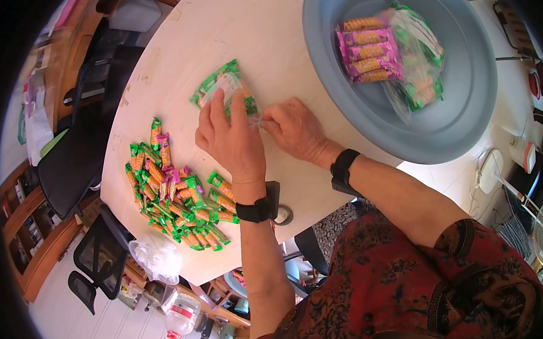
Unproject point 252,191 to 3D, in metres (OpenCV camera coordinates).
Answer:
(-0.029, 0.034, 0.285)

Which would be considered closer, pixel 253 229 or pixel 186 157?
pixel 253 229

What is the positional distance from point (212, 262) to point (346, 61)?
0.678 m

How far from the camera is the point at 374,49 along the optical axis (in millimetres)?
214

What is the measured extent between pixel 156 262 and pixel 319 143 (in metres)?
0.620

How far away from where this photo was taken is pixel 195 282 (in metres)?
0.628

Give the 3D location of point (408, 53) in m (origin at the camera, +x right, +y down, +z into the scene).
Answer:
(0.213, -0.197, 0.201)

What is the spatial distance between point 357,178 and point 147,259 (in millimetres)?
666

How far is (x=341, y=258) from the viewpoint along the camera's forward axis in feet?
1.014

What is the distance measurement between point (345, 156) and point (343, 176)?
1.24 inches

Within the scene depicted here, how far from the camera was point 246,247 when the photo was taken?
0.294 meters

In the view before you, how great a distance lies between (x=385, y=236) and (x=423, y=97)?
0.833 ft

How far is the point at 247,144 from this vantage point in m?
0.261

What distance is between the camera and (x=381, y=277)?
0.161 meters

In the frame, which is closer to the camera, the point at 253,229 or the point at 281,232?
the point at 253,229

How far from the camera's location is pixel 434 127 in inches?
9.33

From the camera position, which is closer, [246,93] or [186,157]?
[246,93]

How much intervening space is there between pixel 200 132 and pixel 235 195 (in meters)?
0.115

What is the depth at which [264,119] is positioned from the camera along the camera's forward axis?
0.942ft

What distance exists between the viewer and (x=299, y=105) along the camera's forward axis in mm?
302

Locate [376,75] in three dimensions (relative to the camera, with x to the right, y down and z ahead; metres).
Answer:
(0.165, -0.157, 0.244)
